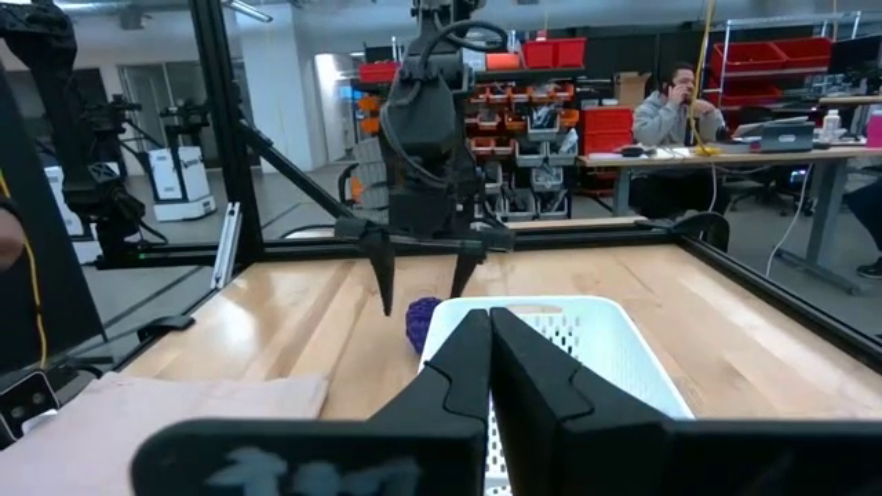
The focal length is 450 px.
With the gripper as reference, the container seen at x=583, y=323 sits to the right.
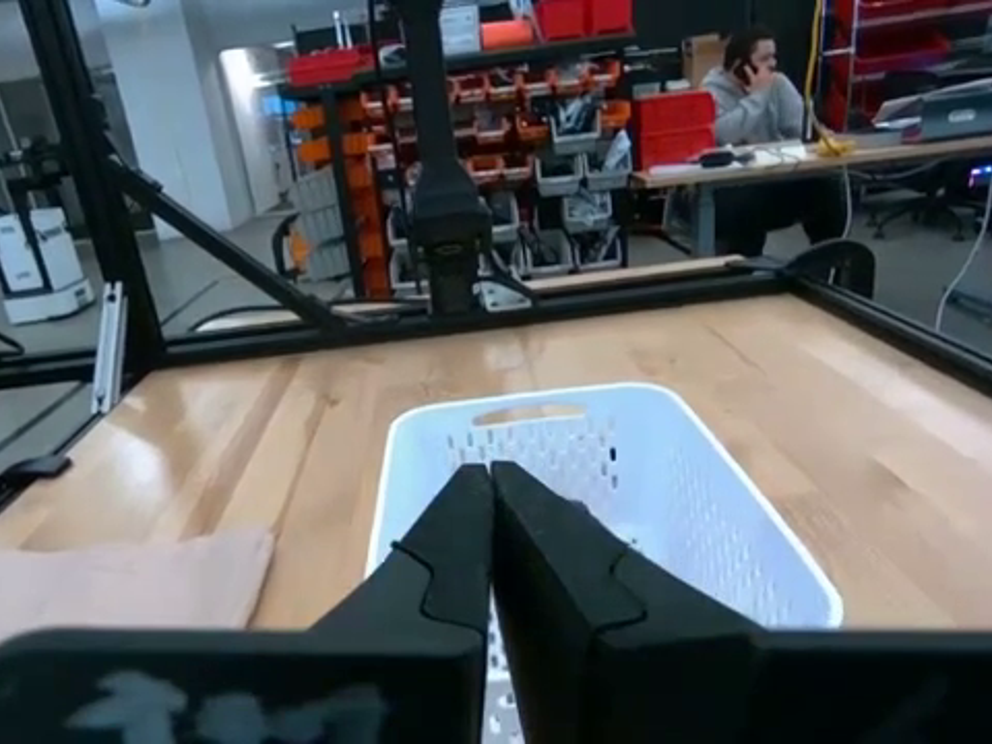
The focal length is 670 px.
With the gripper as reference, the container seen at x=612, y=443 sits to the right.
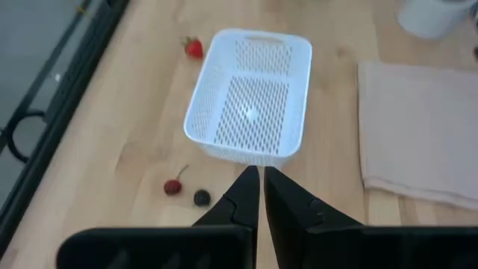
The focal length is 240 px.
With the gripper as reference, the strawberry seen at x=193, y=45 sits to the left.
